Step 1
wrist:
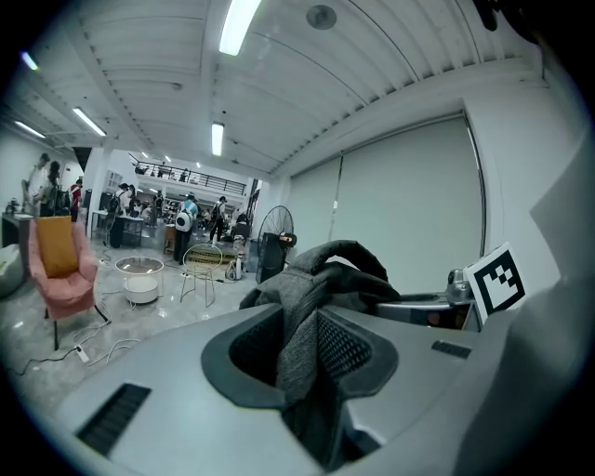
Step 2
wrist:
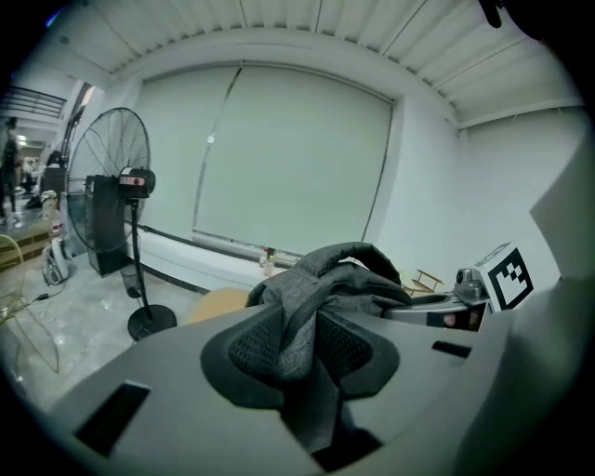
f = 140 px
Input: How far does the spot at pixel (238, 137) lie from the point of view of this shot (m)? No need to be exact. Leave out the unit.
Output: 1.3
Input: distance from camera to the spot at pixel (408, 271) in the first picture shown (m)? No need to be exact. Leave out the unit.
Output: 1.2
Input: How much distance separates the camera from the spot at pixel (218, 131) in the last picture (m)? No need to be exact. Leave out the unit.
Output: 1.2
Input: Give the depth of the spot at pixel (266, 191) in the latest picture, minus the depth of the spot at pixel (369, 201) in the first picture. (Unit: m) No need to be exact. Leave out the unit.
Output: -0.4
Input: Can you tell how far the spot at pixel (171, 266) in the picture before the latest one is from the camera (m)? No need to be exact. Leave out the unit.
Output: 2.6
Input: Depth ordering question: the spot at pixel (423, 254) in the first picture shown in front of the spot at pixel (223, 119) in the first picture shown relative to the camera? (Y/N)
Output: Y.
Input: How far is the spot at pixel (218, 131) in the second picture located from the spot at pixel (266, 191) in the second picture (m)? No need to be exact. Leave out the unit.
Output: 0.9
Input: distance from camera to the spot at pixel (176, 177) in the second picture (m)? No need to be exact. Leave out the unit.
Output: 1.3
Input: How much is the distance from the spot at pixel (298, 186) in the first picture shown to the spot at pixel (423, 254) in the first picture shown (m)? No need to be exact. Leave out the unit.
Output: 3.2
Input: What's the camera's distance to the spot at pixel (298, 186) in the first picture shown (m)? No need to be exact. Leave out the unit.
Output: 3.7
